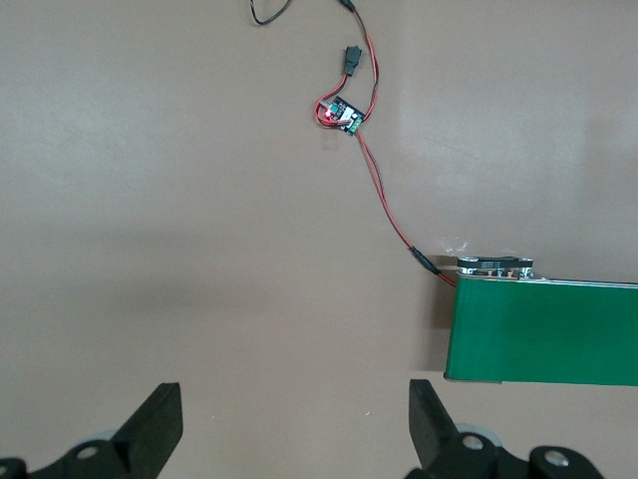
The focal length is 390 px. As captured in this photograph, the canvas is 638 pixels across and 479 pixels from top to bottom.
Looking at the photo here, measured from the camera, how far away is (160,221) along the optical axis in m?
0.567

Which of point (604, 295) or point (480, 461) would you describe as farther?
point (604, 295)

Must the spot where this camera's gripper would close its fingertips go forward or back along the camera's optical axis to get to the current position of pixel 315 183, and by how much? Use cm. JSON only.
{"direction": "forward", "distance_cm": 40.3}

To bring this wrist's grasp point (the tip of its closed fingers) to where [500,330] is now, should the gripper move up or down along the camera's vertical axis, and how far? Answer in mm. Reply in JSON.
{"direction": "down", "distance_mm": 60}

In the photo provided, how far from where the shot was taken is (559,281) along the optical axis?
537 millimetres

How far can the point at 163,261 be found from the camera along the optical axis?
1.891 feet

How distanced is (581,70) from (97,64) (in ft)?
2.255

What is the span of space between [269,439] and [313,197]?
401 millimetres

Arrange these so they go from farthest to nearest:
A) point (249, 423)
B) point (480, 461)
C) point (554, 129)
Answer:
point (249, 423), point (554, 129), point (480, 461)

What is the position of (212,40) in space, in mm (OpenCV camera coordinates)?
(-151, -281, 529)

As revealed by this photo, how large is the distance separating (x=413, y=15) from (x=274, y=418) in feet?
2.106

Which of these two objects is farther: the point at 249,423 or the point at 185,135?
the point at 249,423

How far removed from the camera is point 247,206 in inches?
22.38

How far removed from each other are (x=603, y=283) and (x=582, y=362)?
117 mm

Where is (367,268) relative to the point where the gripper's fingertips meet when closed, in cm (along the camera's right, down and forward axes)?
(7.9, -2.4, 42.7)

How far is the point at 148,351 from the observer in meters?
0.597

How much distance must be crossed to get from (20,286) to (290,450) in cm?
49.0

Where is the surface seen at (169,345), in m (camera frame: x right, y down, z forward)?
(-0.236, 0.158, 0.598)

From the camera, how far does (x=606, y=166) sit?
579 millimetres

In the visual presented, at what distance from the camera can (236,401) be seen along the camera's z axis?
61.7 cm

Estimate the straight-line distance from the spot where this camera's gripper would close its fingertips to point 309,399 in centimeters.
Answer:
49.5

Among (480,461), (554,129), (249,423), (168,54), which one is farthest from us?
(249,423)

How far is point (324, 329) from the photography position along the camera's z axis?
604 millimetres

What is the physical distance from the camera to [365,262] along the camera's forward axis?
59.0cm

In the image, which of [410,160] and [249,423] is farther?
[249,423]

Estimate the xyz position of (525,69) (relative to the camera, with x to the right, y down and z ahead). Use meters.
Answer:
(0.294, -0.252, 0.552)

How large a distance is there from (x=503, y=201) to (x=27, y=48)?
0.707 meters
